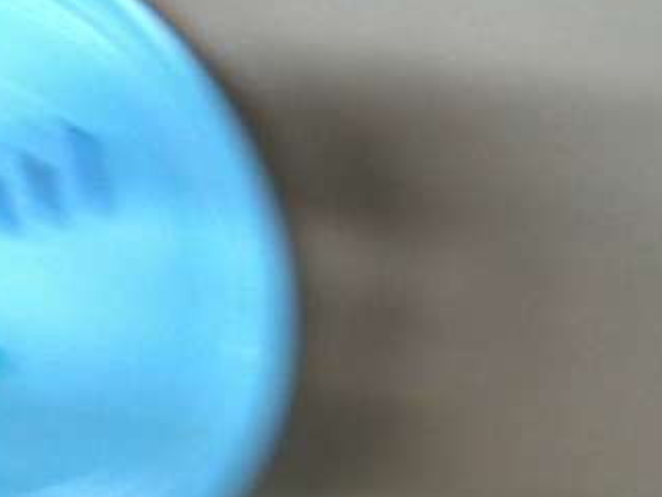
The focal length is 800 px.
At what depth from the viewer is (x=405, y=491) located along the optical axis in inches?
9.21

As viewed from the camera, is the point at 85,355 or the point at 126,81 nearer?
the point at 126,81

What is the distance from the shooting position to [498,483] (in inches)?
9.14

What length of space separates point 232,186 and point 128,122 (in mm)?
33

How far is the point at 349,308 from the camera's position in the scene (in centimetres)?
21.8

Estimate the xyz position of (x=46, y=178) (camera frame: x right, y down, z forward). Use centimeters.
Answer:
(-7.5, -1.9, 20.4)

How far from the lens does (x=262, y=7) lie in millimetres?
197

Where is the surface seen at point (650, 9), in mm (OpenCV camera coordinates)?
(71, -53, 196)

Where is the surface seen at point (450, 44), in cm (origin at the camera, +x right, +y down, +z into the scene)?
(2.7, -4.8, 19.9)

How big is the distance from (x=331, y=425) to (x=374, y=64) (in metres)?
0.100

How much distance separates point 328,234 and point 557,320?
0.209 feet

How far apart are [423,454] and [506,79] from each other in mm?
104

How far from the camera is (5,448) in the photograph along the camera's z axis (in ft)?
0.746

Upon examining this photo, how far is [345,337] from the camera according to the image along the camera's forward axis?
22.1 cm

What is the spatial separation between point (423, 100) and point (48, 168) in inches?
3.81

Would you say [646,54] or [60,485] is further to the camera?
[60,485]

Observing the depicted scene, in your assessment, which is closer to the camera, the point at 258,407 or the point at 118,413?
the point at 258,407

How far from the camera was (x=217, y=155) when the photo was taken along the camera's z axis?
0.186 metres

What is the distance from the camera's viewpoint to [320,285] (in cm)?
21.7

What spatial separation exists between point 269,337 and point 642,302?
0.096 m

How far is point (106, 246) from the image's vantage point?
0.209m
